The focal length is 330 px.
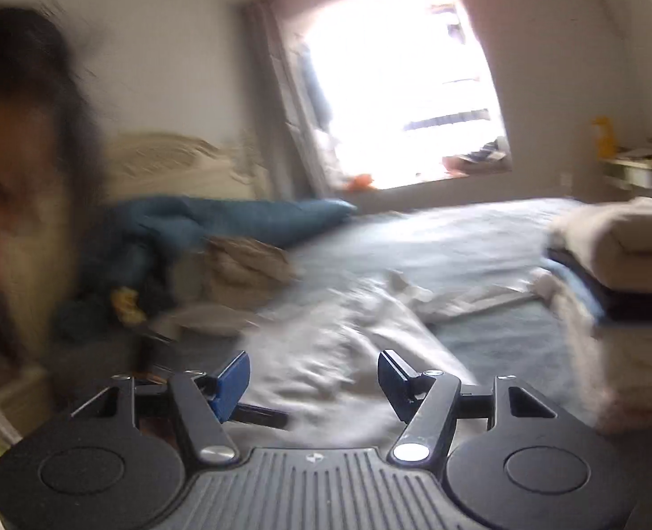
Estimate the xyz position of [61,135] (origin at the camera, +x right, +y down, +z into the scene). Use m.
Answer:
(-1.125, -0.576, 1.018)

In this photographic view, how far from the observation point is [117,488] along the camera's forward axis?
0.123 ft

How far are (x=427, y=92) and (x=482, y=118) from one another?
53.6cm

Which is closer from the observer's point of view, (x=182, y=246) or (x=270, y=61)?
(x=182, y=246)

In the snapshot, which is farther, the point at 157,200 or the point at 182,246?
the point at 157,200

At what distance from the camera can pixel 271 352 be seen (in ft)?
1.945

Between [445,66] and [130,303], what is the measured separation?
9.552ft

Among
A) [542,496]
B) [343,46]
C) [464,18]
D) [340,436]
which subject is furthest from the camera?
[343,46]

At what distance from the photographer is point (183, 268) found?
977 millimetres

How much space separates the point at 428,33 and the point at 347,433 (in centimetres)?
312.4

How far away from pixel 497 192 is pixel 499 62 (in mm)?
951

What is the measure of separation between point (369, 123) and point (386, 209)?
980 mm

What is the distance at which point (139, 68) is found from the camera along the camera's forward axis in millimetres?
1505

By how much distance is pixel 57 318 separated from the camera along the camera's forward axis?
3.050 ft

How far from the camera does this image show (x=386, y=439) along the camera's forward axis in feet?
1.110

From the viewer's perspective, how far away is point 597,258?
0.695 ft

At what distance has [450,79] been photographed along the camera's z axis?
8.019 feet

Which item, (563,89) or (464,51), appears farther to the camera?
(464,51)

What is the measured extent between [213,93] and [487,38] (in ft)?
6.473

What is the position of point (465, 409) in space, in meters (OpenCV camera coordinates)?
(0.037, 0.038, 0.078)

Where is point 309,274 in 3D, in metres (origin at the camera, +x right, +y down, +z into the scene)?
(-0.051, 0.030, 1.044)

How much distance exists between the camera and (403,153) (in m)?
2.925

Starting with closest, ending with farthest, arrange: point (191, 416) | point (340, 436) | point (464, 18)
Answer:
point (191, 416), point (340, 436), point (464, 18)
